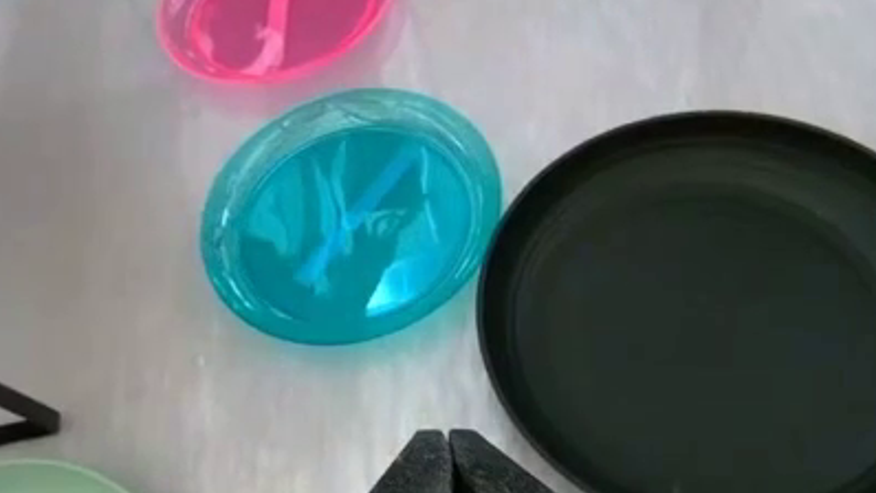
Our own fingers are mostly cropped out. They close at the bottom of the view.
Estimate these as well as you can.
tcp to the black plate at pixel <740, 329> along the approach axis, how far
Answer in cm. Roughly 19.1 centimeters.
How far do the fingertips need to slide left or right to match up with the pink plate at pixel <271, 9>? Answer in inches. 3.4 inches left.
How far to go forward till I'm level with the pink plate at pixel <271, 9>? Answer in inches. Roughly 16.1 inches.
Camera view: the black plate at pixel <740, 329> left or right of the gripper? Right.
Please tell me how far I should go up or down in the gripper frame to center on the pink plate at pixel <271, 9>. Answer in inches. 4.2 inches up.
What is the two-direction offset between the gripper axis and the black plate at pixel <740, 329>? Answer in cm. 13.9 centimeters right / 3.9 centimeters down.
